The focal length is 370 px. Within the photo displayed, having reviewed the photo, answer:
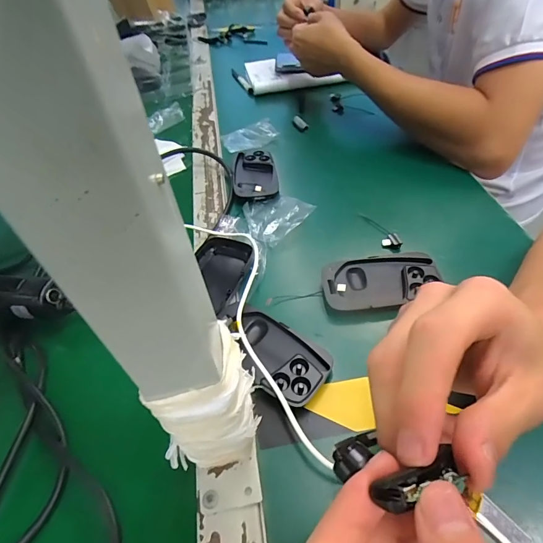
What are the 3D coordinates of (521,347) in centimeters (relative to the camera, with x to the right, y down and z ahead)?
(11.0, 3.4, 16.4)

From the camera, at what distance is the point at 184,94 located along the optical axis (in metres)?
0.710

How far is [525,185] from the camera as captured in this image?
63.4 centimetres

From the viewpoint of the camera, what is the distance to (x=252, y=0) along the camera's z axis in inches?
50.87

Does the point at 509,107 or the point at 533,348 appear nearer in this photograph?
the point at 533,348

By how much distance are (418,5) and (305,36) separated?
389 millimetres

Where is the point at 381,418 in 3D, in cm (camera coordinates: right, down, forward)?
(4.4, 5.9, 14.9)

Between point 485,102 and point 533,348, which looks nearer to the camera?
point 533,348

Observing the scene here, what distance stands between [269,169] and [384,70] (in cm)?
18.8

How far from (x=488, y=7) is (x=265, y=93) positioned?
353mm

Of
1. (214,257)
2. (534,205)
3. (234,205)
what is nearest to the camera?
(214,257)

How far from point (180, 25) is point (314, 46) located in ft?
2.211

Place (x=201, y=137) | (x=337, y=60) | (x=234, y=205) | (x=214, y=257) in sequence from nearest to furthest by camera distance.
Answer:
(x=214, y=257) → (x=234, y=205) → (x=337, y=60) → (x=201, y=137)

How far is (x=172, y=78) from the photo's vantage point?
789 millimetres

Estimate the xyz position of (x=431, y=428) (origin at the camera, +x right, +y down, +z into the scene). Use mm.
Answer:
(54, 53, 125)

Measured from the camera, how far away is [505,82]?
0.403 meters

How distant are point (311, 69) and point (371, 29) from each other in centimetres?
36.2

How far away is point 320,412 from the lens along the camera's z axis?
0.898 feet

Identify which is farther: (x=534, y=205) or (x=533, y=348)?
(x=534, y=205)

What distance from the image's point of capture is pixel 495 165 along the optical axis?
1.444 ft

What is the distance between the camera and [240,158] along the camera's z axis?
0.506 m

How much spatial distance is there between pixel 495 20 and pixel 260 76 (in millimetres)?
405

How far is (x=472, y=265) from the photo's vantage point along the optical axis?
1.281ft
